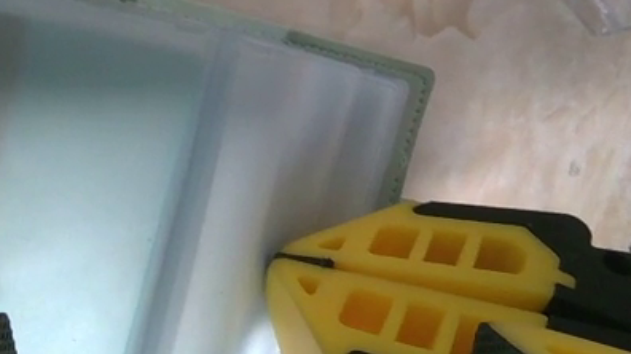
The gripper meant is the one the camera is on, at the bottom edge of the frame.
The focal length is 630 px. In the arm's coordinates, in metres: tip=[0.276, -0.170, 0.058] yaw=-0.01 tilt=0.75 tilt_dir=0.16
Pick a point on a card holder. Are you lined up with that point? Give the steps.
Card holder: at (58, 147)
Going straight down, the gripper lands at: (112, 252)
Gap right in the image: about -0.009 m
Gap up in the image: about 0.024 m
Image right, in the arm's axes = (cos(yaw), sin(yaw)) = (cos(-0.01), sin(-0.01)) = (1.000, -0.010)
Image up, in the arm's axes = (-sin(yaw), cos(yaw)) = (0.010, 1.000)
Move = gap right * image right + gap up * image up = -0.009 * (1.000, -0.010) + 0.024 * (0.010, 1.000) = (-0.009, 0.024) m
Goal = tip + move = (0.276, -0.170) + (-0.009, 0.024) = (0.267, -0.146) m
Length of the move = sqrt((-0.009)^2 + 0.024^2) = 0.026 m
Lined up (within 0.02 m)? 0.026 >= 0.02, so no
